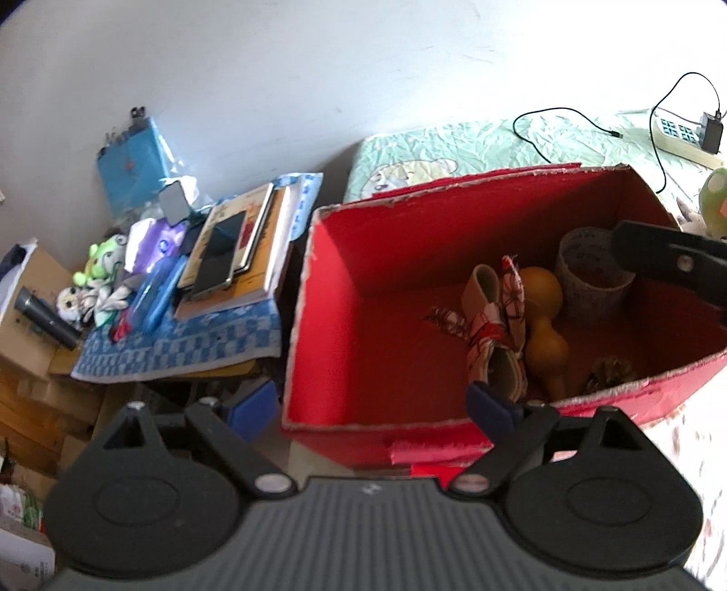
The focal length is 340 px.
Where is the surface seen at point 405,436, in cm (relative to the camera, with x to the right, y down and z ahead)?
(1.6, 6.8, 16.0)

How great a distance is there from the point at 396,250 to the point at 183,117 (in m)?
0.615

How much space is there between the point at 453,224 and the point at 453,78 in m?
0.412

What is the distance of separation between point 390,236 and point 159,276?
0.445 meters

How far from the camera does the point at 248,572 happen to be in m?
0.035

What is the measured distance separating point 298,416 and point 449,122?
1.973 ft

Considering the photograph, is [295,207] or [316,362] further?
[295,207]

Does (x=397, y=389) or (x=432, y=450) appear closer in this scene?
(x=432, y=450)

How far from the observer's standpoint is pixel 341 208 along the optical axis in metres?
0.274

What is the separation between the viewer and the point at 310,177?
1.997 feet

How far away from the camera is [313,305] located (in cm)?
24.0

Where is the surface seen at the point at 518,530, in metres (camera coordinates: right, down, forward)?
(0.024, 0.039, 0.044)

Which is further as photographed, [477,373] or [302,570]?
[477,373]

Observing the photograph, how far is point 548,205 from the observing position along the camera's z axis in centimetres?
26.4

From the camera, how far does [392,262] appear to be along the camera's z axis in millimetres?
328

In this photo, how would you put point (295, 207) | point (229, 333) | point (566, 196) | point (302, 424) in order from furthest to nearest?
point (295, 207) > point (229, 333) > point (566, 196) > point (302, 424)

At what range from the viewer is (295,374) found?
19.4 cm

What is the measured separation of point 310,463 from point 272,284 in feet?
0.814

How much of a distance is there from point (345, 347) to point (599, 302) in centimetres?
22.8

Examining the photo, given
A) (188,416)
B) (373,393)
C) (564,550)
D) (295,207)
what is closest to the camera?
(564,550)

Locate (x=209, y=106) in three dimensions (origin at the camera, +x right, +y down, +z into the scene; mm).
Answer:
(-343, -405, 557)

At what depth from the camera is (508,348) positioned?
256mm

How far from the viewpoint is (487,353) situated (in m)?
0.248
